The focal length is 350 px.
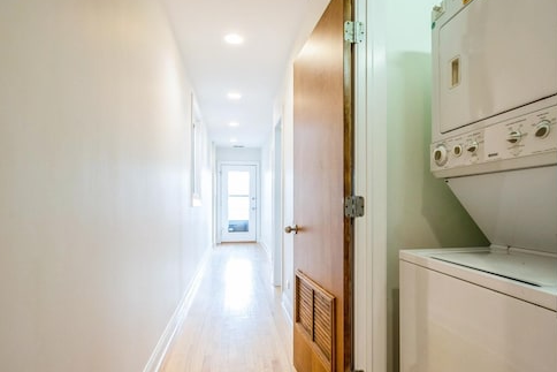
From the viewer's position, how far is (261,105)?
201 inches

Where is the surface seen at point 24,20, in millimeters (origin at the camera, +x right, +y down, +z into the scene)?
(-612, -400, 895)

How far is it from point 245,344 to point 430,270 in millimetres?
1901

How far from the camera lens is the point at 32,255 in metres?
0.92

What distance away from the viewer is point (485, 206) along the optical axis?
132 cm

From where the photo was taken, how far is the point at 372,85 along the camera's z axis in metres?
1.55

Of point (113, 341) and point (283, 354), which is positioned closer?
point (113, 341)

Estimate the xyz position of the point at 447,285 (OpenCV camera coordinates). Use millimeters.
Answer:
(553, 324, 1121)

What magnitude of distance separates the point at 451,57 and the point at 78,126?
137 cm

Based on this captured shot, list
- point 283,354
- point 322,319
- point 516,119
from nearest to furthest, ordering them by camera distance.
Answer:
1. point 516,119
2. point 322,319
3. point 283,354

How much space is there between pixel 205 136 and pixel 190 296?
122 inches

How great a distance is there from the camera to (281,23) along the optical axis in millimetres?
2765

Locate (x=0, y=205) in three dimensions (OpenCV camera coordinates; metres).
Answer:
(-0.60, 0.04, 0.80)

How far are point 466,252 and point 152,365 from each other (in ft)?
6.14

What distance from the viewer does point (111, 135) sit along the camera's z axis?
152 centimetres

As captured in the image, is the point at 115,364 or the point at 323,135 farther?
the point at 323,135

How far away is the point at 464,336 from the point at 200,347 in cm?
212

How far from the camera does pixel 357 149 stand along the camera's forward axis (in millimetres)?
1543

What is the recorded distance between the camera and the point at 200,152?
17.8 ft

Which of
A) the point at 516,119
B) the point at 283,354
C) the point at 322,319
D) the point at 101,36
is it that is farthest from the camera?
the point at 283,354

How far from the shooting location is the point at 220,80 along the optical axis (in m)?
4.09

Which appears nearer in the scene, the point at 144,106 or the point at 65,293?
the point at 65,293

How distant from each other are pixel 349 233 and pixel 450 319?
0.55m
